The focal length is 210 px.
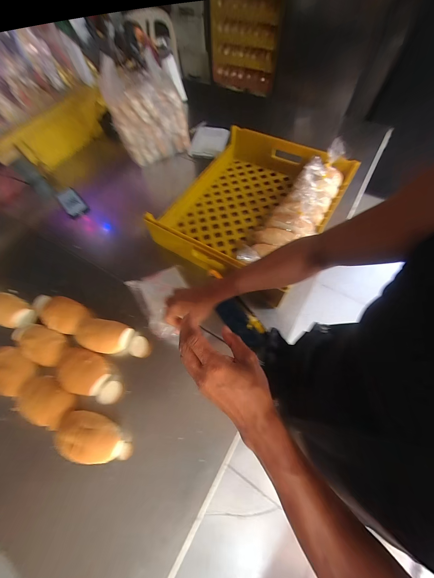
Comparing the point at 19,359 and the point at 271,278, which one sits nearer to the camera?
the point at 271,278

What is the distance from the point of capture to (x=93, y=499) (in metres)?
0.45

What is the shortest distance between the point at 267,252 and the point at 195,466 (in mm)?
567

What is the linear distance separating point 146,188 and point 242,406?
1124 mm

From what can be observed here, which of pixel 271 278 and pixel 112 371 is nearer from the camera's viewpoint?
pixel 271 278

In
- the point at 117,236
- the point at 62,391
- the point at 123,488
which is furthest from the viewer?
the point at 117,236

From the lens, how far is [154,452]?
1.623 ft

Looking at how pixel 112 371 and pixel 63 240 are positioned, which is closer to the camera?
pixel 112 371

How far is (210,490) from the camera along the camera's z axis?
45.6 cm

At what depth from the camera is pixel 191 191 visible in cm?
86.1

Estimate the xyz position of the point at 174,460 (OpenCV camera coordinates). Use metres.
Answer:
(-0.098, 0.400, 0.488)

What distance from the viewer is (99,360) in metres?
0.56

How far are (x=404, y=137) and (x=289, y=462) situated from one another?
1297mm

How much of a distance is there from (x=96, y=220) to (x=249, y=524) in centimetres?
171.7

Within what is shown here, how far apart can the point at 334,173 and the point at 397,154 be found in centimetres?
46.0

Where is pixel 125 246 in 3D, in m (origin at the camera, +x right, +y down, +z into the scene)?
(-0.569, -0.263, 1.297)

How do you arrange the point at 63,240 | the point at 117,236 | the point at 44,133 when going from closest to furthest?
the point at 44,133 < the point at 63,240 < the point at 117,236

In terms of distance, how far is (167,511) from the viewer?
44.8 cm

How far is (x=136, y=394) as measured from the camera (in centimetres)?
54.9

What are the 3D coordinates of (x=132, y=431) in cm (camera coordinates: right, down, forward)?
(-20.5, 34.8, 51.0)

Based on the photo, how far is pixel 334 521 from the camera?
202mm

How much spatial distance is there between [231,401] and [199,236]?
0.59 meters

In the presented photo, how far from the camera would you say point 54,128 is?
0.92 m
